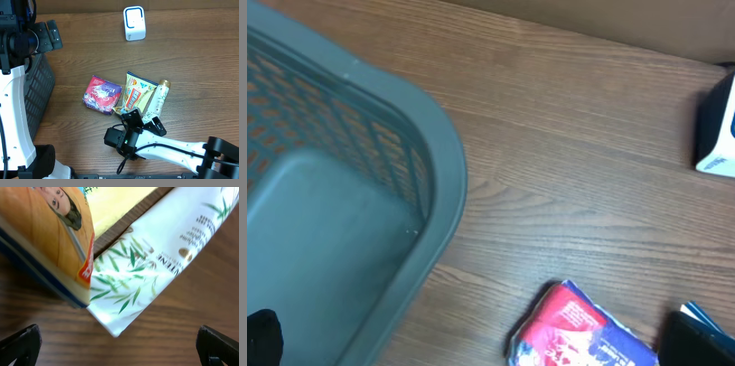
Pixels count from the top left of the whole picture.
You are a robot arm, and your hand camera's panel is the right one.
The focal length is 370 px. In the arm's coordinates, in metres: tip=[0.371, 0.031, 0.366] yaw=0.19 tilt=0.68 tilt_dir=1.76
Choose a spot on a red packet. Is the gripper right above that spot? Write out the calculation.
Red packet: at (586, 353)
Going straight down, the gripper lands at: (460, 293)
Offset right in the image ≈ 0.135 m
Offset up in the image ≈ -0.060 m
Image right, in the arm's axes = (cos(yaw), sin(yaw)) = (cos(0.19), sin(0.19)) = (0.982, 0.189)
Image up, in the arm's axes = (-sin(yaw), cos(yaw)) = (-0.189, 0.982)
Move = offset right × image right + offset up × image up = 0.135 × (0.982, 0.189) + (-0.060) × (-0.189, 0.982) = (0.144, -0.033) m
Target = tip + move = (0.371, 0.031) + (0.144, -0.033) = (0.515, -0.002) m
Distance to move = √(0.144² + (-0.033)²) = 0.148 m
Lined up (within 0.02 m)? 0.148 ≥ 0.02, so no
